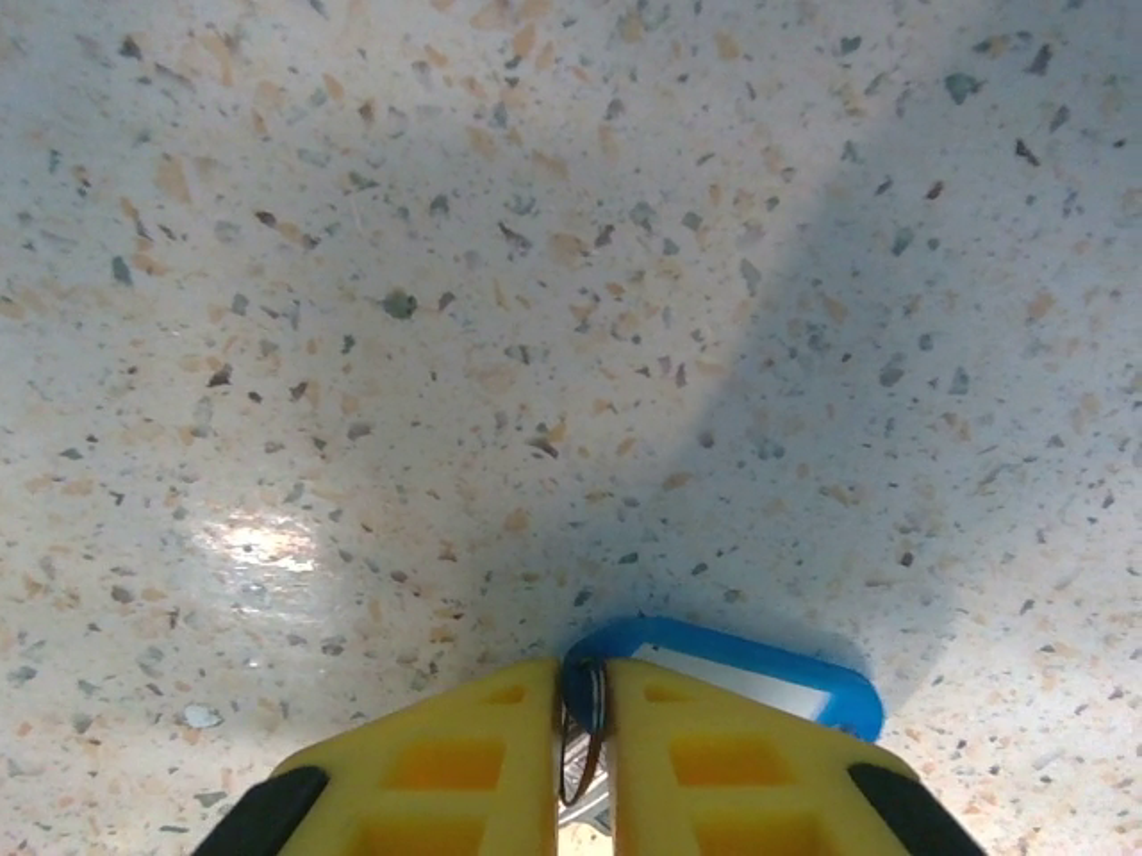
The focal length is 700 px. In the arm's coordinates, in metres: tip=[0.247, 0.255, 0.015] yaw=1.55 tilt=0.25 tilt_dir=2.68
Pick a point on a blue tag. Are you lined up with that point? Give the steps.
Blue tag: at (750, 667)
Where the gripper would land: (584, 694)
Gap right in the picture ≈ 0.024 m
Gap up in the picture ≈ 0.001 m
Picture right, in the arm's axes = (cos(yaw), sin(yaw)) = (cos(1.55), sin(1.55)) = (0.021, 1.000)
Picture up, in the arm's axes = (-sin(yaw), cos(yaw)) = (-1.000, 0.021)
Move = gap right × picture right + gap up × picture up = 0.024 × (0.021, 1.000) + 0.001 × (-1.000, 0.021) = (0.000, 0.024) m
New position = tip + move = (0.247, 0.255) + (0.000, 0.024) = (0.247, 0.279) m
Distance to move = √(0.000² + 0.024²) = 0.024 m
Lined up (within 0.02 m)? 0.024 ≥ 0.02, so no
